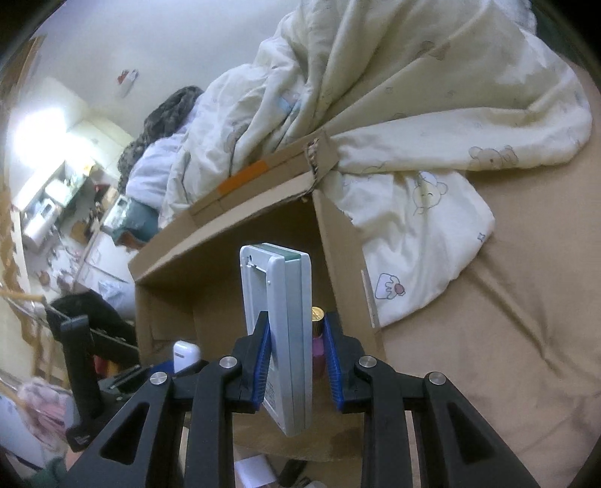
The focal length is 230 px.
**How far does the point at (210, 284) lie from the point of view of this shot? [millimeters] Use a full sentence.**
The range from the camera to the point at (210, 284) is 325 millimeters.

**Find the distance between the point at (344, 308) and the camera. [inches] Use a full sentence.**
Relative to the camera, the point at (344, 308) sits at a depth of 5.2 inches.

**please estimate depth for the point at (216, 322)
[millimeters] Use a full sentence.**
Along the camera's viewing axis, the point at (216, 322) is 319 millimeters out.

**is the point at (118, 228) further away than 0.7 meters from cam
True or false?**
False

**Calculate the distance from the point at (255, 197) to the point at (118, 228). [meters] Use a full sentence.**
Measured in 3D, the distance from the point at (255, 197) to the point at (118, 228) is 0.452 meters.

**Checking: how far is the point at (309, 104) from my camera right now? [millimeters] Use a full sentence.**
The camera is separated from the point at (309, 104) by 279 millimeters.

